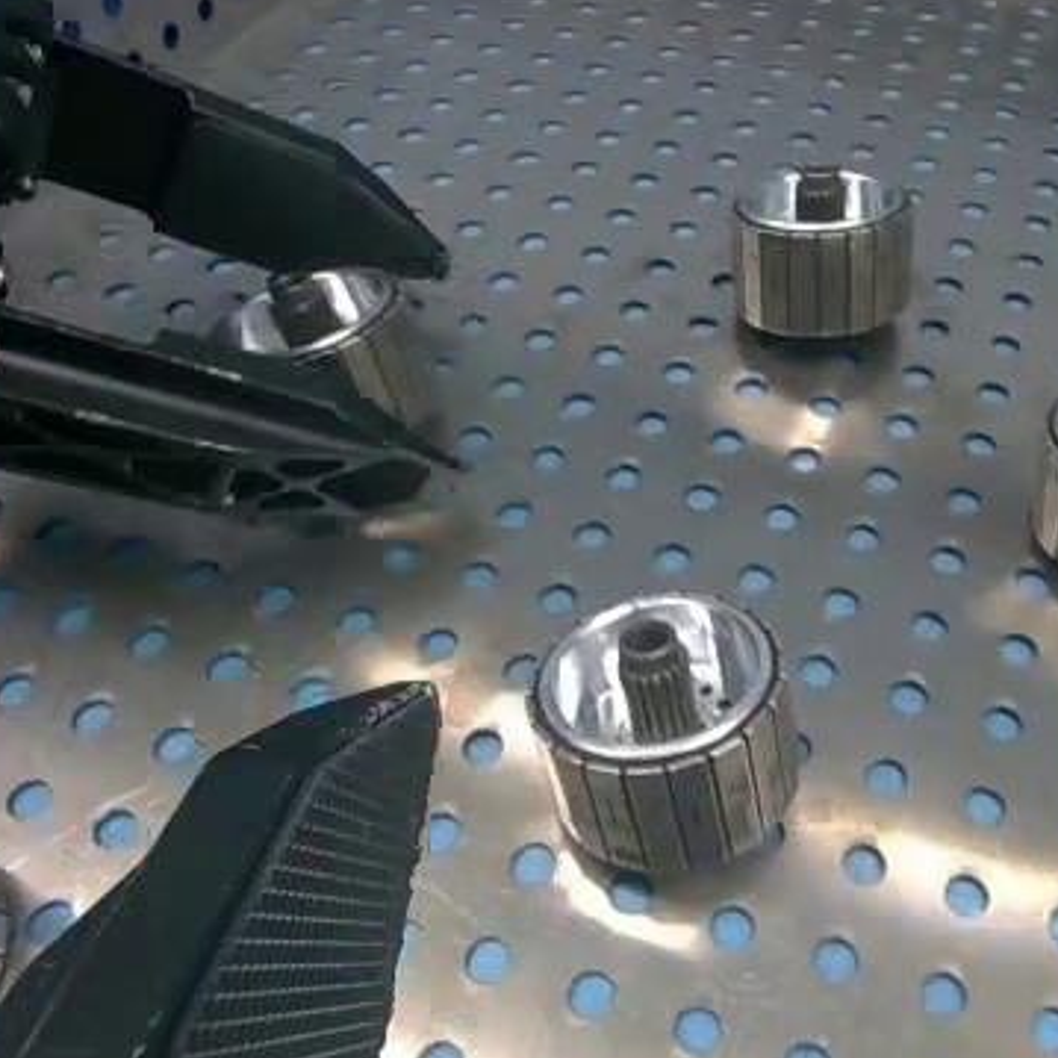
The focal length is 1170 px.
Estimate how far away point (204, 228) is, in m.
0.23
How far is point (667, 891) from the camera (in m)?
0.18
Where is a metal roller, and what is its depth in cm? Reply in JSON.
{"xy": [658, 702], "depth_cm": 16.3}
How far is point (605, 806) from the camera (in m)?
0.16
